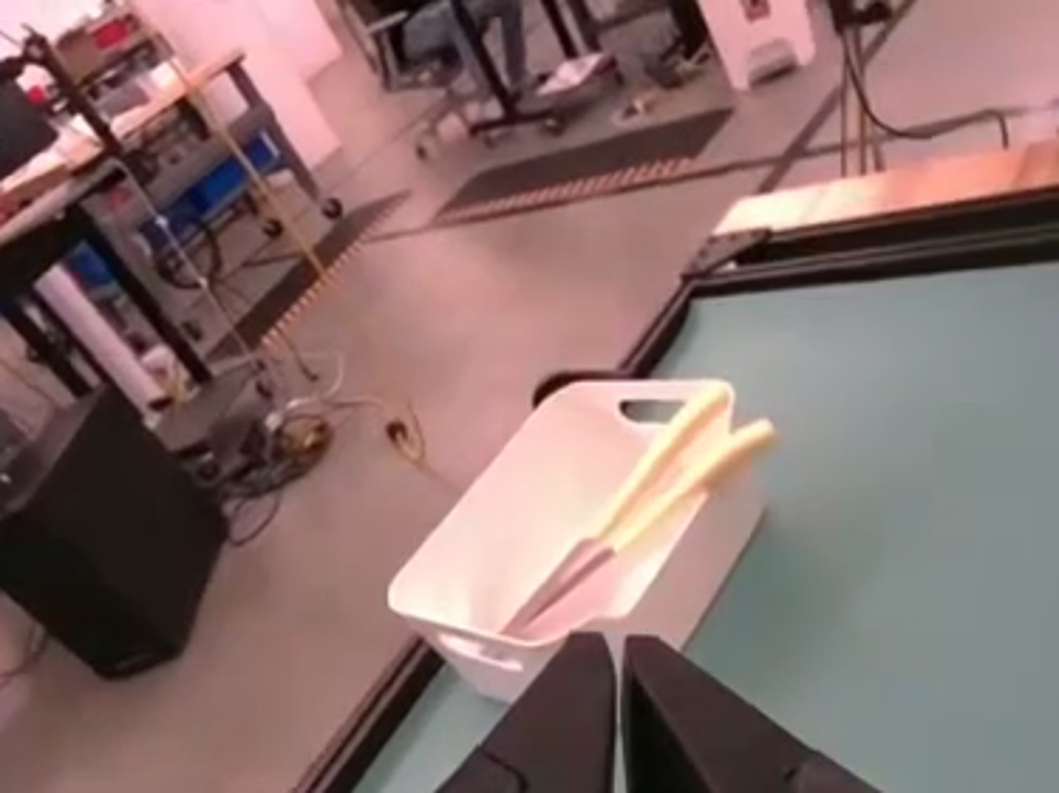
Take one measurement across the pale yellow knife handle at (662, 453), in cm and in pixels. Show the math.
Actual size ≈ 10.8 cm
Edges: (595, 530), (724, 383)
Apparent size = √((724 - 595)² + (530 - 383)²) = 196 px
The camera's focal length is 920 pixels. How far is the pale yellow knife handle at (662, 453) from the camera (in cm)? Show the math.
Depth = focal length · actual size / apparent size = 920 · 10.8 / 196 = 50.7 cm
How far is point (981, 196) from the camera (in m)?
0.67
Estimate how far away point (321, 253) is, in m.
4.70
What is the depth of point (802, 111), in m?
3.27
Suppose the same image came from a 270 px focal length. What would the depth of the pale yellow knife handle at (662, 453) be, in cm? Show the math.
Depth = focal length · actual size / apparent size = 270 · 10.8 / 196 = 14.9 cm
